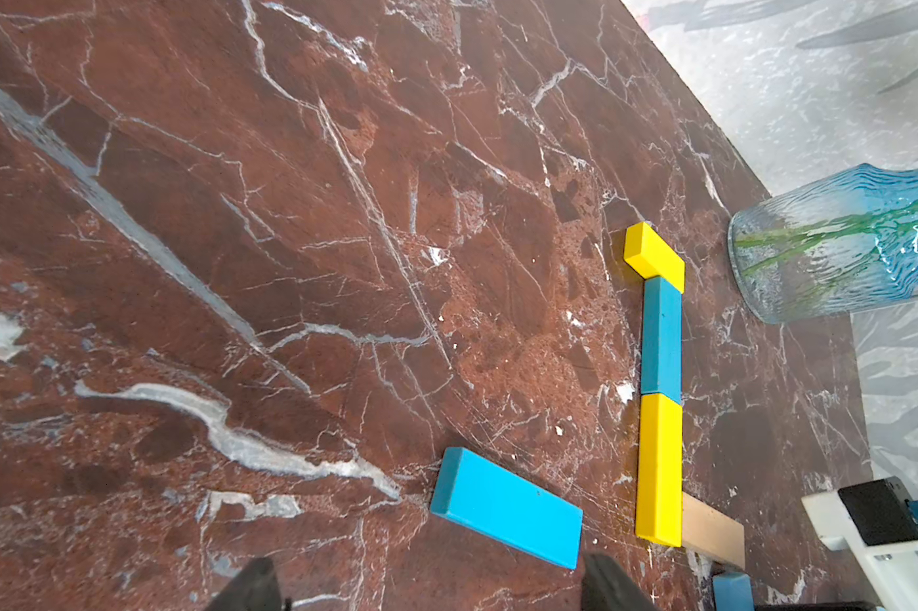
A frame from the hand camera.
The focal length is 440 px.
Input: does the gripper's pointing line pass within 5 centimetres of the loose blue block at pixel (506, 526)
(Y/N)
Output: N
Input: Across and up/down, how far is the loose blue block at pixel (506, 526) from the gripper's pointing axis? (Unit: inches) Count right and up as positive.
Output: (1, -3)
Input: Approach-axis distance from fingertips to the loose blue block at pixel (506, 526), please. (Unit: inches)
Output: 3
